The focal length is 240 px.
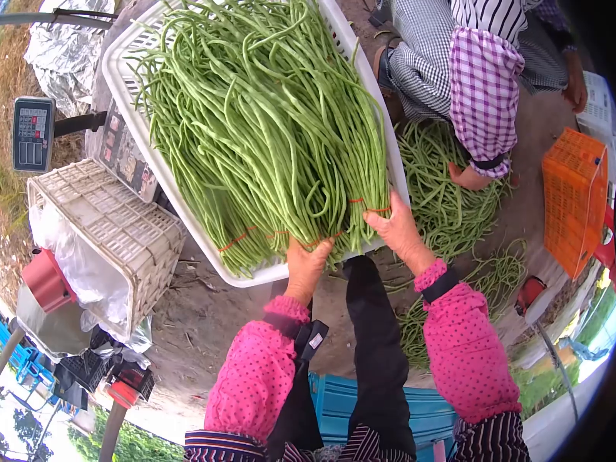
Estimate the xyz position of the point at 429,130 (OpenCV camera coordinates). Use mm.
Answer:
(349, -272, 558)

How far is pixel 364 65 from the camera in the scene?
0.29 metres

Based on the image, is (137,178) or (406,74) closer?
(406,74)

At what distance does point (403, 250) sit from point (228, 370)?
1.004 ft

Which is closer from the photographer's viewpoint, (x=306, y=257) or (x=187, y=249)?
(x=306, y=257)

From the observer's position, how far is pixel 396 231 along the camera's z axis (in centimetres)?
34.0

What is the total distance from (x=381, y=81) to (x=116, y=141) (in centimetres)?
84.2

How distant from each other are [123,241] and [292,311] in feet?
1.75

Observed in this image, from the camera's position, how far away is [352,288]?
640 mm

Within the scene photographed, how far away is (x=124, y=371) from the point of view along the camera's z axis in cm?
142.0

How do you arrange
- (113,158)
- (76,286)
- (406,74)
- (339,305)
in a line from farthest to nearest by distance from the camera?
(339,305)
(113,158)
(76,286)
(406,74)

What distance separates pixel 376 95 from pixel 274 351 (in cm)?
41.3

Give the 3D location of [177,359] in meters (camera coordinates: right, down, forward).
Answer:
(-0.864, 0.909, 1.285)

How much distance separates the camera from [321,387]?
70.2cm

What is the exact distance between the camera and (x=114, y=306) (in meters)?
0.56

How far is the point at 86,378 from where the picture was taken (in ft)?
2.45

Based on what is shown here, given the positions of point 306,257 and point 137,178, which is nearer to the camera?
point 306,257

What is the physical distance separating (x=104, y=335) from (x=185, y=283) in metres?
1.12

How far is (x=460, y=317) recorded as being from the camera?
0.26 metres

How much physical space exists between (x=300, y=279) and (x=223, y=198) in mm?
221

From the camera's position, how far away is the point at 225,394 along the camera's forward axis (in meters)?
0.24

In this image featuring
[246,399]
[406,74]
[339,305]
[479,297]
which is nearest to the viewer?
[246,399]

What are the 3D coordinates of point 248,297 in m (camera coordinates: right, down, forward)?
(-0.248, 0.289, 0.964)
